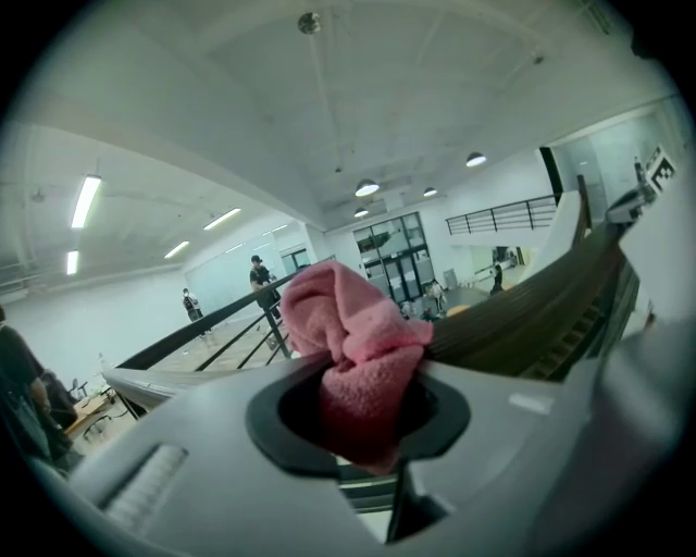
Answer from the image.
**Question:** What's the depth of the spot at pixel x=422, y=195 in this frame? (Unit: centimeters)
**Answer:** 691

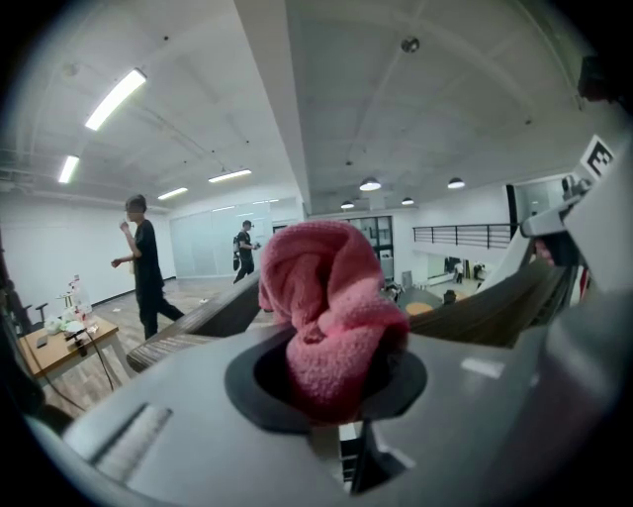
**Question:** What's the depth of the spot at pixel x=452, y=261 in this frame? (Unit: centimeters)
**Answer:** 721

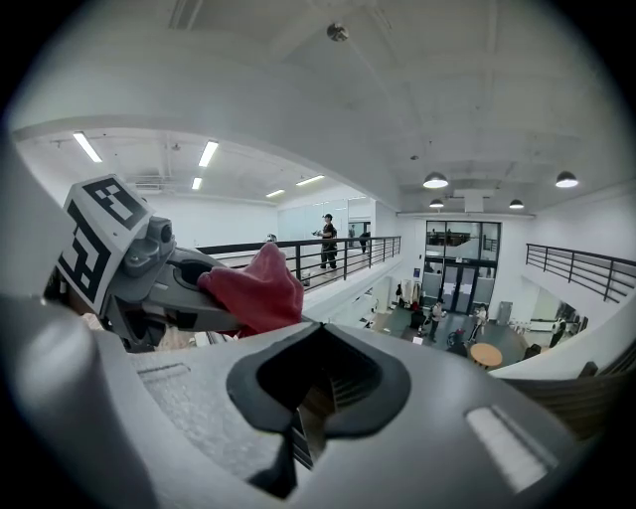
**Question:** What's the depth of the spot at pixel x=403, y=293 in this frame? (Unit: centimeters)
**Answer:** 660

